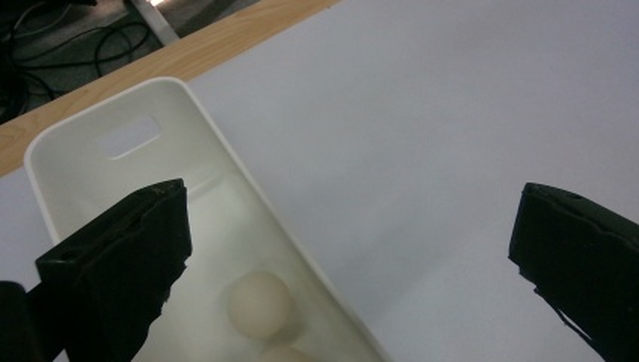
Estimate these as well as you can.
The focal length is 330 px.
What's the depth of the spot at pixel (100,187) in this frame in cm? 23.3cm
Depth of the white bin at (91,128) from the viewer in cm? 20.6cm
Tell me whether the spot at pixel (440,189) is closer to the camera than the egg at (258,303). no
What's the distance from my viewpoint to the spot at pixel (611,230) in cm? 6.2cm
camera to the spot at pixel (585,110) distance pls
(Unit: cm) 30.3cm
